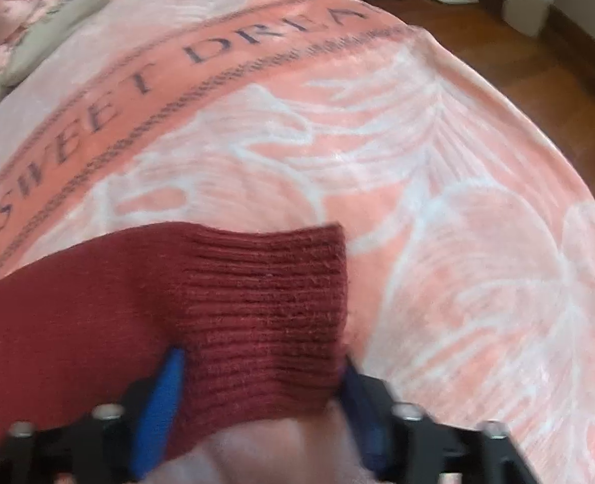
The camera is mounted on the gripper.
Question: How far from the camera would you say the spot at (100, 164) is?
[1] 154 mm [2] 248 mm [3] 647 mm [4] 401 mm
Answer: [1] 154 mm

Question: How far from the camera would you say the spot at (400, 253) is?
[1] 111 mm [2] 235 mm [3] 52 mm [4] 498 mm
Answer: [1] 111 mm

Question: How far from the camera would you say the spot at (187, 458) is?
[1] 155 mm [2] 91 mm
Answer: [2] 91 mm

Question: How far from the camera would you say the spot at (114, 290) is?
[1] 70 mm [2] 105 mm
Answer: [2] 105 mm

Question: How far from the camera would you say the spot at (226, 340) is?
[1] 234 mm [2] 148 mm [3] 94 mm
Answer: [3] 94 mm

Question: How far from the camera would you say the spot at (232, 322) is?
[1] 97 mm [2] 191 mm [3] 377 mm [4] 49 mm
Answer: [1] 97 mm

